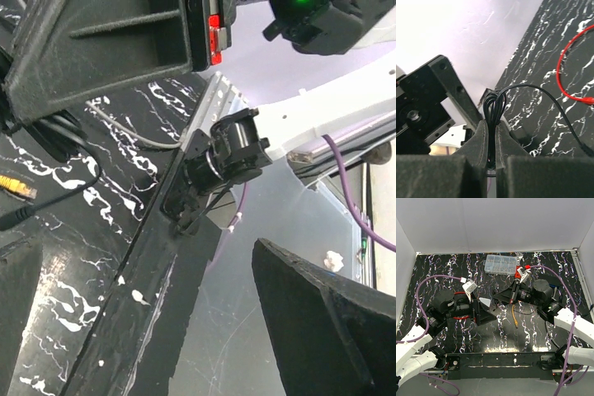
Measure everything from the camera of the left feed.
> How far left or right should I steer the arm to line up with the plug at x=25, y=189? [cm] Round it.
That's 14 centimeters left.
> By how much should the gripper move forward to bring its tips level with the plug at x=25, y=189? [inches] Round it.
7 inches in the pointing direction.
